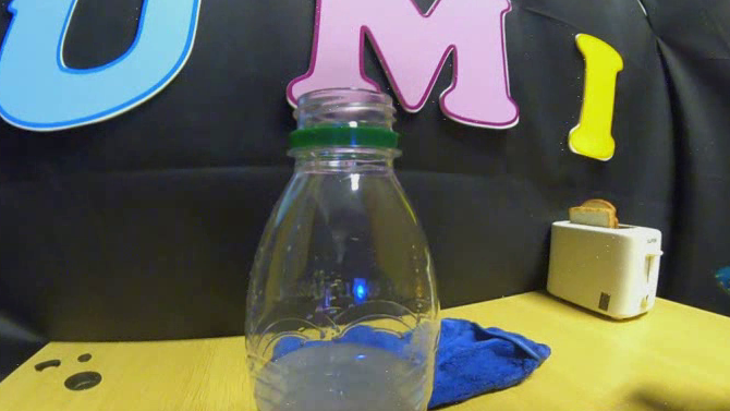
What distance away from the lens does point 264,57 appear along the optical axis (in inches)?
14.37

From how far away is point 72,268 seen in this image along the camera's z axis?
33.4cm

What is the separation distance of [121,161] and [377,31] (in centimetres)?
35.6

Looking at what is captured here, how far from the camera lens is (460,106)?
18.18 inches

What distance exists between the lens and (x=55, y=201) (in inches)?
12.22

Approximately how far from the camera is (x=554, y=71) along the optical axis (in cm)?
51.6

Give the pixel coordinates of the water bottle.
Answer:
[342, 329]

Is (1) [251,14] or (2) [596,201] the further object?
(2) [596,201]

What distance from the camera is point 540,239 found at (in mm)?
594

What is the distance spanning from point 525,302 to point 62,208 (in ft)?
2.430

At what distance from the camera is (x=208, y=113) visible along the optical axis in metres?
0.359

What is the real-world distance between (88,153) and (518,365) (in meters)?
0.545

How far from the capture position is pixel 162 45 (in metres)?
0.315

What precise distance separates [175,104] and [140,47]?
0.100 m

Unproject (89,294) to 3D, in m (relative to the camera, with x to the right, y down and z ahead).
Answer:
(-0.365, 0.118, 0.348)

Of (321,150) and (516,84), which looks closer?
(321,150)

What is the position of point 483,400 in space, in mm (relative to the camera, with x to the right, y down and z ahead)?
(118, 204, 273)

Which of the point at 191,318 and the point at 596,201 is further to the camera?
the point at 596,201
